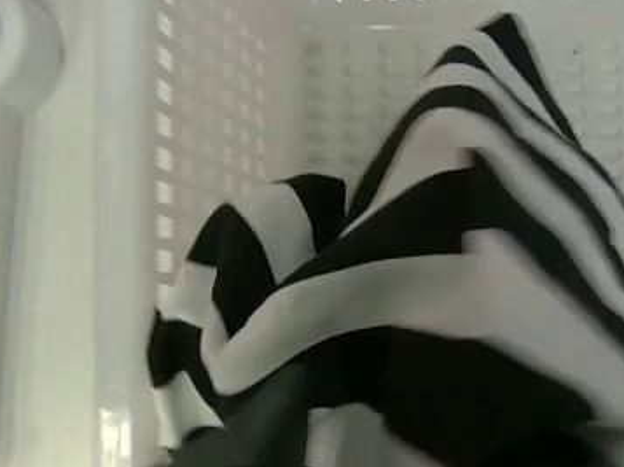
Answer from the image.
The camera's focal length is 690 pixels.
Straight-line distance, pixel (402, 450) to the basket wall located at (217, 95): 0.163m.
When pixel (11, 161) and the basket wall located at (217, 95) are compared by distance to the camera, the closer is the basket wall located at (217, 95).
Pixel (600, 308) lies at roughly 0.110m from the camera.
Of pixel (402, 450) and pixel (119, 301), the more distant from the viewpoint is pixel (119, 301).
